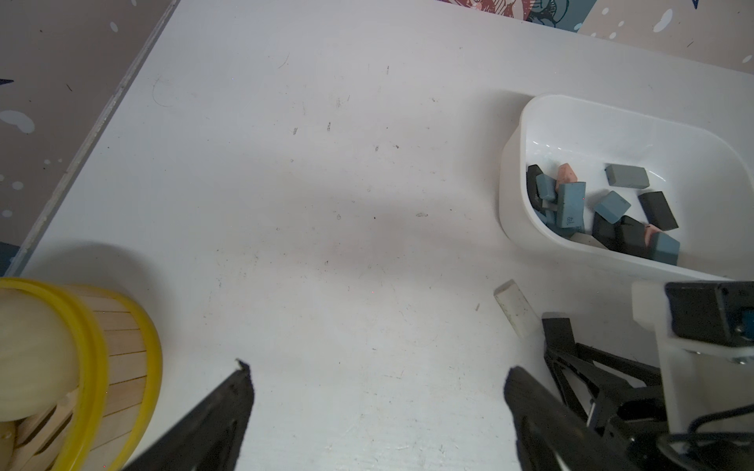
What is the projected distance from the fingertips to the dark eraser at (653, 200) along the approach direction? A rough figure will do.
=> 0.23 m.
How far do I shift left or right to line up with the blue eraser at (611, 208)? A rough figure will do.
=> 0.26 m to the right.
In gripper-forward terms, how far away is the blue eraser at (611, 208) from the tips? A rough figure will do.
=> 0.21 m.
